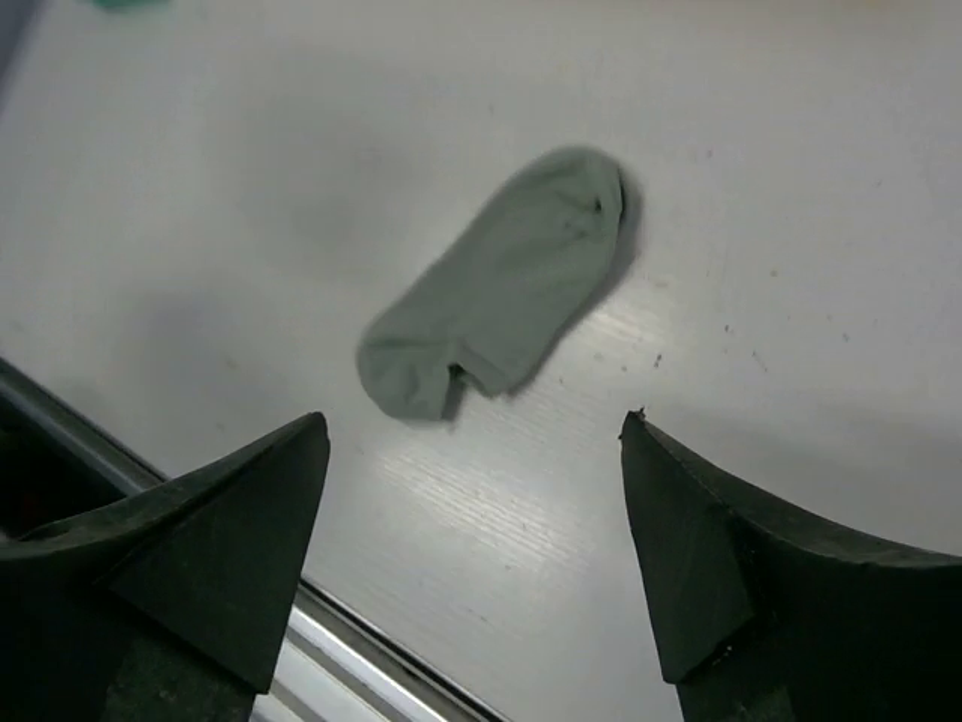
The along-axis distance from the fingertips to the grey cloth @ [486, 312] works out to 13.7 cm.
